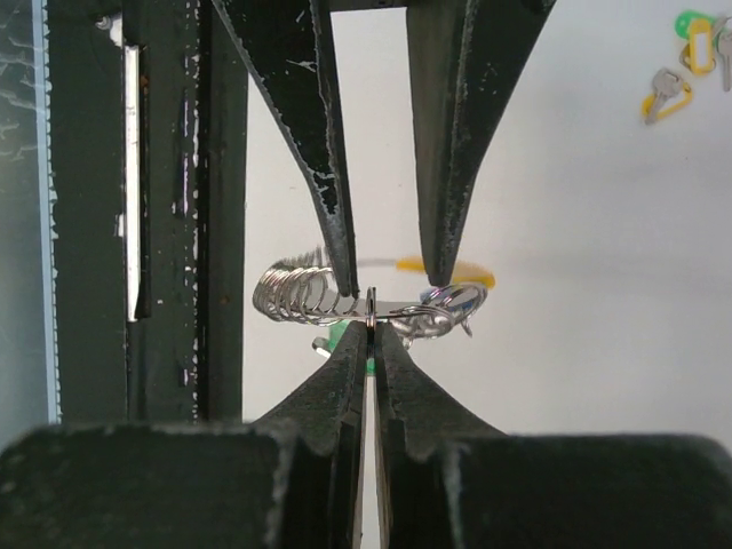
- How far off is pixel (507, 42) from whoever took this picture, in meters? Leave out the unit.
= 0.093
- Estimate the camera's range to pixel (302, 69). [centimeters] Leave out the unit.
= 9.4
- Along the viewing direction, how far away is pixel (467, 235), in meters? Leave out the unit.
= 0.452
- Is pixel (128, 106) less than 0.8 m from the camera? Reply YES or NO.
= YES
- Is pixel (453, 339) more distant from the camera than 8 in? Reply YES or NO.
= YES
